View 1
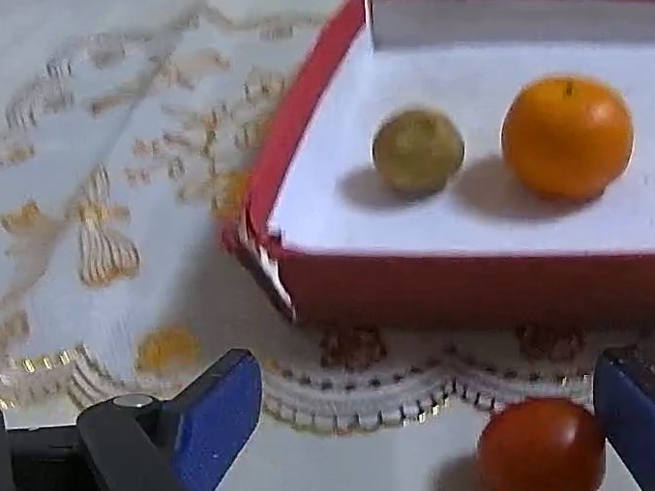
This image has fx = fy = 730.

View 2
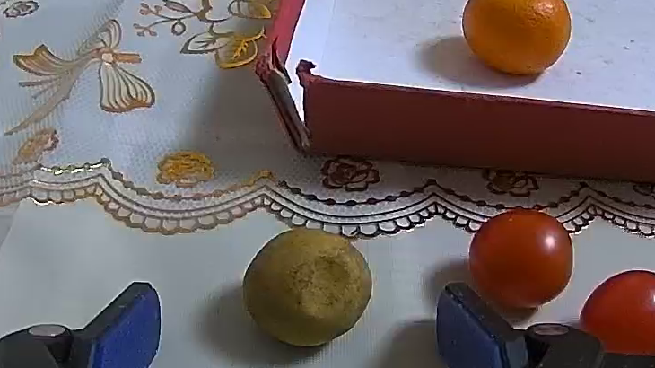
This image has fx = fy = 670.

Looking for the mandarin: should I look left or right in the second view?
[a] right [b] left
a
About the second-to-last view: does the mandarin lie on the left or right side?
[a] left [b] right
b
